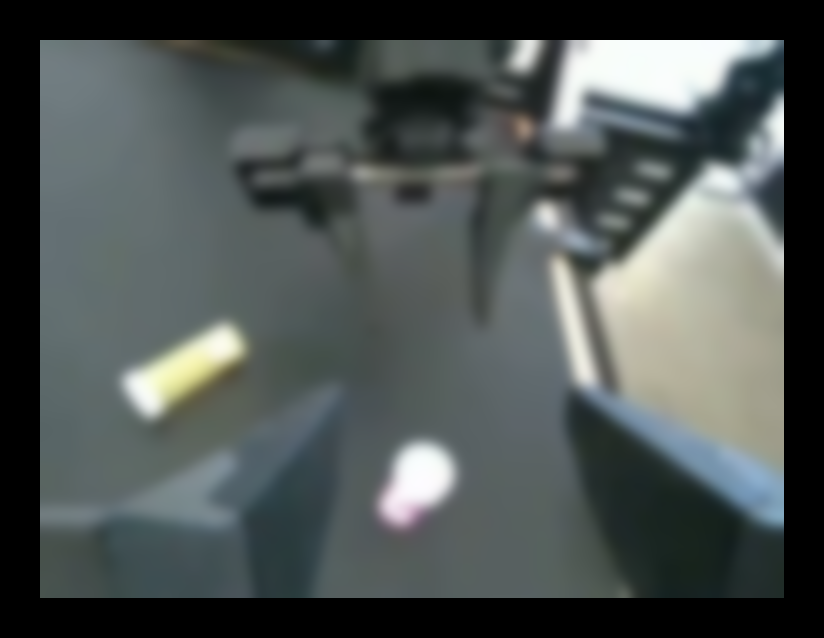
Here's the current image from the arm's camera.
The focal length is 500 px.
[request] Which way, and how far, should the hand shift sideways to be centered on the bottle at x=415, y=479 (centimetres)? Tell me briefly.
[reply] Around 0.6 cm left.
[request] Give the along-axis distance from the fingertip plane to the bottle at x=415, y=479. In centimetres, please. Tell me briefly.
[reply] The bottle at x=415, y=479: 9.2 cm.
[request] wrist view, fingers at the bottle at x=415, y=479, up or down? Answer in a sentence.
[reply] Go down.
